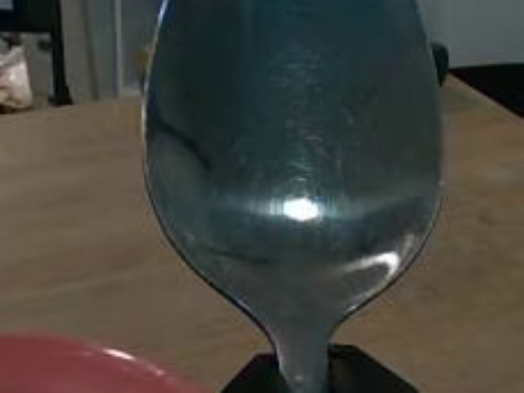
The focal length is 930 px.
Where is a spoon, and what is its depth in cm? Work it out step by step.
Position in the image: (291, 158)
Endpoints: (152, 196), (438, 196)
Span in pixels = 438 - 152 = 286 px
True span ≈ 3.8 cm
Distance from the camera = focal length × true span / span in pixels = 930 × 3.8 / 286 = 12.4 cm
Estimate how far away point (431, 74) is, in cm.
12.8
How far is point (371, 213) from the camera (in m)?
0.119
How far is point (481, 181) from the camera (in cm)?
52.0
